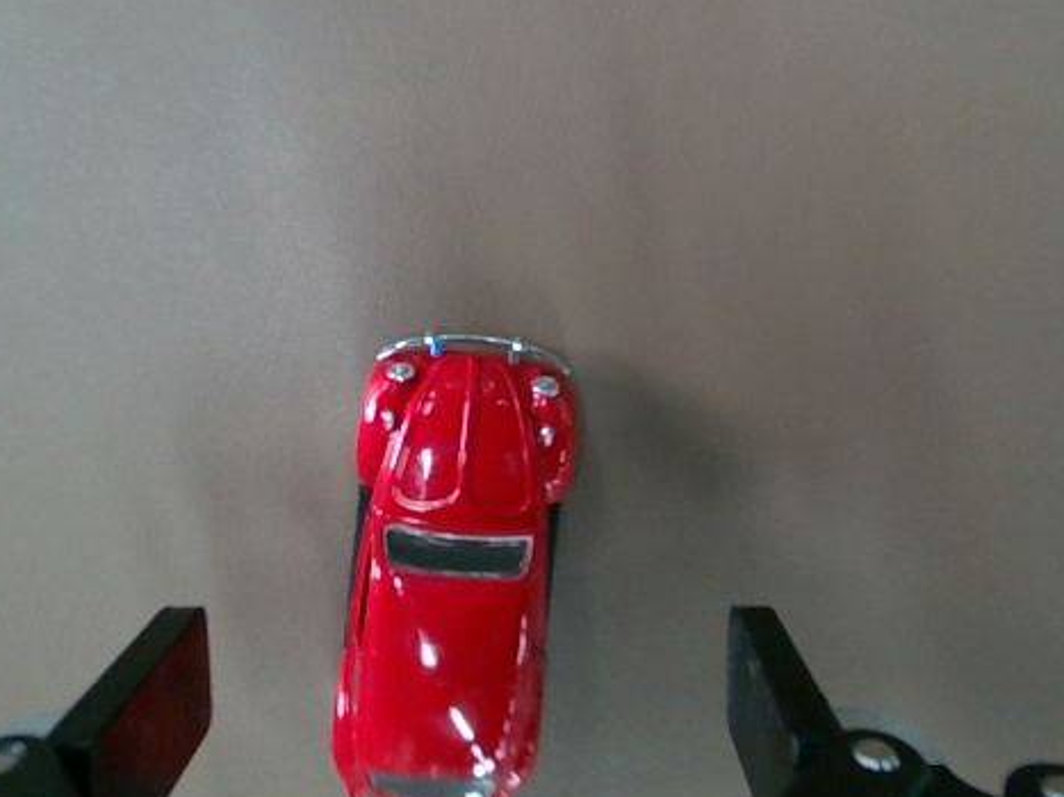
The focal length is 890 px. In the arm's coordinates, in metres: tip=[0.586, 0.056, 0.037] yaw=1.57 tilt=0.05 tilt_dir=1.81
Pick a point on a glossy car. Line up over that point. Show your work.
Glossy car: pixel (465, 431)
Where the gripper would land: (471, 593)
Error right in the picture ≈ -0.001 m
Error up in the picture ≈ 0.031 m
Picture right, in the arm's axes = (cos(yaw), sin(yaw)) = (cos(1.57), sin(1.57)) = (0.001, 1.000)
Picture up, in the arm's axes = (-sin(yaw), cos(yaw)) = (-1.000, 0.001)
Move = error right × picture right + error up × picture up = -0.001 × (0.001, 1.000) + 0.031 × (-1.000, 0.001) = (-0.031, -0.001) m
New position = tip + move = (0.586, 0.056) + (-0.031, -0.001) = (0.555, 0.055) m
Length of the move = √((-0.031)² + (-0.001)²) = 0.031 m
Already lined up (within 0.02 m)? 0.031 ≥ 0.02, so no
